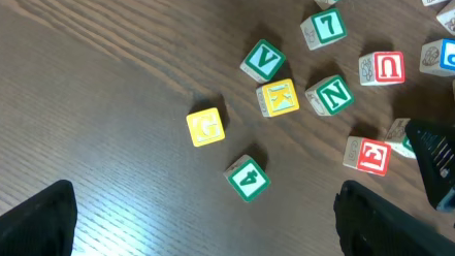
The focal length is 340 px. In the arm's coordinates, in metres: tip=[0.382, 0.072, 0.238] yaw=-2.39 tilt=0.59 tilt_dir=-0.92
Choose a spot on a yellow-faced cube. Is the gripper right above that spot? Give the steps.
Yellow-faced cube: pixel (204, 122)
Going straight down, the gripper lands at: (186, 147)
Offset right in the image ≈ 0.016 m
Offset up in the image ≈ 0.025 m
Image right, in the arm's axes = (cos(yaw), sin(yaw)) = (cos(-2.39), sin(-2.39)) = (-0.731, -0.683)
Image up, in the arm's axes = (-sin(yaw), cos(yaw)) = (0.683, -0.731)
Move = offset right * image right + offset up * image up = 0.016 * (-0.731, -0.683) + 0.025 * (0.683, -0.731) = (0.005, -0.029) m
Goal = tip + move = (0.382, 0.072) + (0.005, -0.029) = (0.387, 0.043) m
Length of the move = sqrt(0.005^2 + (-0.029)^2) = 0.029 m
Lined up (within 0.02 m)? 0.029 >= 0.02, so no
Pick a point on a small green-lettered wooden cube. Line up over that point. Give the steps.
Small green-lettered wooden cube: pixel (323, 28)
Going straight down, the gripper lands at: (186, 147)
Offset right in the image ≈ 0.132 m
Offset up in the image ≈ 0.116 m
Image right, in the arm's axes = (cos(yaw), sin(yaw)) = (cos(-2.39), sin(-2.39)) = (-0.731, -0.683)
Image up, in the arm's axes = (-sin(yaw), cos(yaw)) = (0.683, -0.731)
Move = offset right * image right + offset up * image up = 0.132 * (-0.731, -0.683) + 0.116 * (0.683, -0.731) = (-0.017, -0.175) m
Goal = tip + move = (0.382, 0.072) + (-0.017, -0.175) = (0.365, -0.103) m
Length of the move = sqrt((-0.017)^2 + (-0.175)^2) = 0.176 m
Lined up before the move (within 0.02 m)? 0.176 >= 0.02, so no
